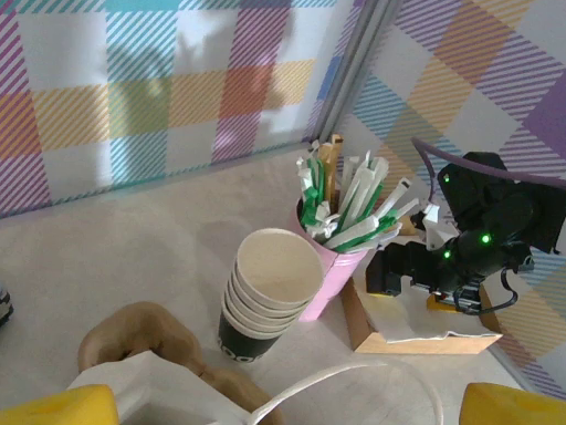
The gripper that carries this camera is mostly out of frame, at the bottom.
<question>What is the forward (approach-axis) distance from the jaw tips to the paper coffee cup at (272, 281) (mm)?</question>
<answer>304 millimetres from the fingertips.</answer>
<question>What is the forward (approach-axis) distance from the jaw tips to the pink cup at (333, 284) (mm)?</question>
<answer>392 millimetres from the fingertips.</answer>
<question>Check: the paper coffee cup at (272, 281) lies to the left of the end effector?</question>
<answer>yes</answer>
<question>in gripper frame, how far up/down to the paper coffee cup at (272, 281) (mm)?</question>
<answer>It's 151 millimetres down.</answer>
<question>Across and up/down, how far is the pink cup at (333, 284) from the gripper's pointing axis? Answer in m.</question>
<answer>The gripper should go 0.060 metres to the right and 0.209 metres down.</answer>
